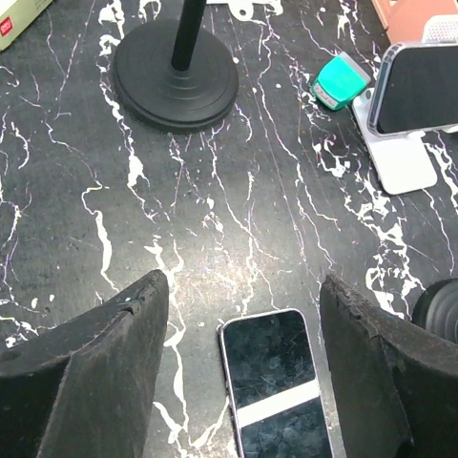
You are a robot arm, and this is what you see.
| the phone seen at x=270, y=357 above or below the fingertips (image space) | below |
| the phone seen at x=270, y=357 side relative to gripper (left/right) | right |
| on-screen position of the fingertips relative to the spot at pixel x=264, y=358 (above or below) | above |
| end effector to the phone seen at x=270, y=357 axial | 50 millimetres |
